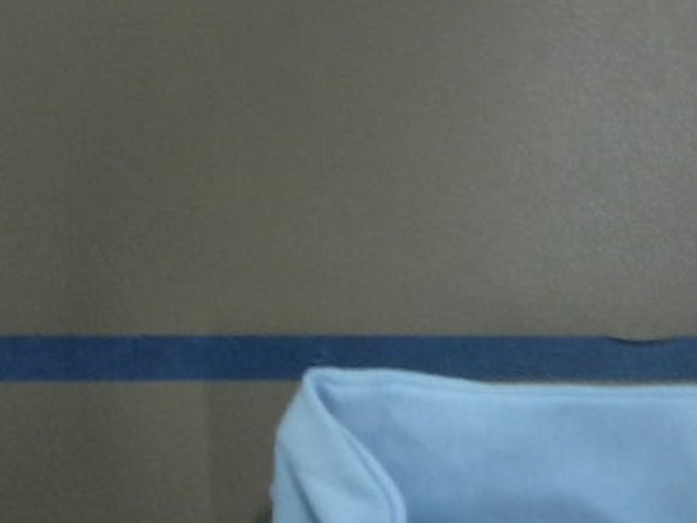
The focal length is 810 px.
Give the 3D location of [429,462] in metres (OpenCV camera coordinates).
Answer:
(0.016, 0.041, 0.161)

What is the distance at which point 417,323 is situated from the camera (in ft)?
0.575

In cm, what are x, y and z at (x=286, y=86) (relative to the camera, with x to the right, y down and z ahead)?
(-1.5, -4.3, 20.1)

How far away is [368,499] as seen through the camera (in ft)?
0.500

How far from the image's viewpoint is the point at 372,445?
162 millimetres

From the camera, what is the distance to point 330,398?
0.165m

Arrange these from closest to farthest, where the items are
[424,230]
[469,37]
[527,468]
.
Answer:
1. [527,468]
2. [424,230]
3. [469,37]

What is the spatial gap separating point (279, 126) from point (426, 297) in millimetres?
55

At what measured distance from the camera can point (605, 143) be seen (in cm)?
19.5

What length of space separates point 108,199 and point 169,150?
0.060ft

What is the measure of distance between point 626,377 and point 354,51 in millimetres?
103

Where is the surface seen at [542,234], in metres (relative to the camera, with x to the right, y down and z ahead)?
(0.045, -0.006, 0.185)

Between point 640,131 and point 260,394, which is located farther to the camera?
point 640,131

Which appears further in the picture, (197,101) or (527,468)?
(197,101)

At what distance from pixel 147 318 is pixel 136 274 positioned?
0.011 m

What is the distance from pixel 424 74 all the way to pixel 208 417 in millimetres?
99

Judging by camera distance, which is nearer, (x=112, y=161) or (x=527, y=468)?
(x=527, y=468)

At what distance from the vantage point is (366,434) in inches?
6.39

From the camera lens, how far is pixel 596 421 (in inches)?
6.48

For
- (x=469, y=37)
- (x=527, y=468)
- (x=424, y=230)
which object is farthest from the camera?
(x=469, y=37)

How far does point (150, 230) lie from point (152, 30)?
0.056 meters

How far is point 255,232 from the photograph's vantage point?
0.184 meters

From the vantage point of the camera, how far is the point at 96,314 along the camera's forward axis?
176 mm
